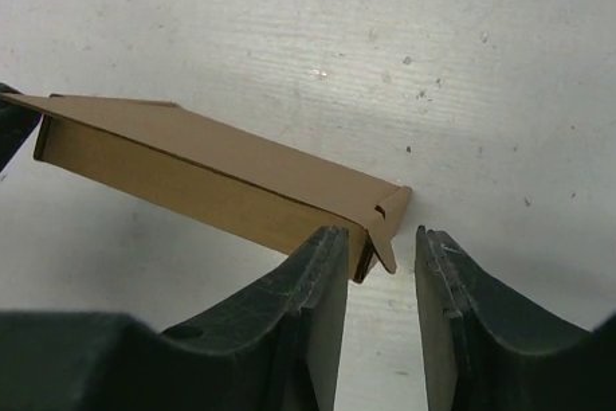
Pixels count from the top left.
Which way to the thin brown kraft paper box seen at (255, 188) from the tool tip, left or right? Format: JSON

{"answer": "left"}

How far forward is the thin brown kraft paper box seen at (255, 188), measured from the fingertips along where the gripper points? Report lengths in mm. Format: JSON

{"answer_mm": 20}

